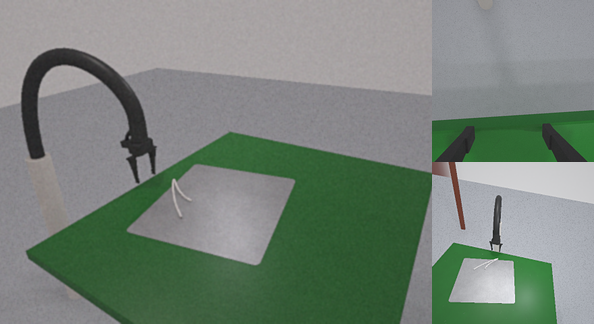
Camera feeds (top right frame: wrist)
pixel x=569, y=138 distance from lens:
0.123 m
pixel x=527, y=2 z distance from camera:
0.764 m
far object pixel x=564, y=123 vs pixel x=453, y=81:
pixel x=453, y=81
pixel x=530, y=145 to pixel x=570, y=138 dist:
0.045 m
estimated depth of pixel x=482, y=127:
0.118 m
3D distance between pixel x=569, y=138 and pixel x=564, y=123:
0.019 m
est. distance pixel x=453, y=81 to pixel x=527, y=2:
0.745 m
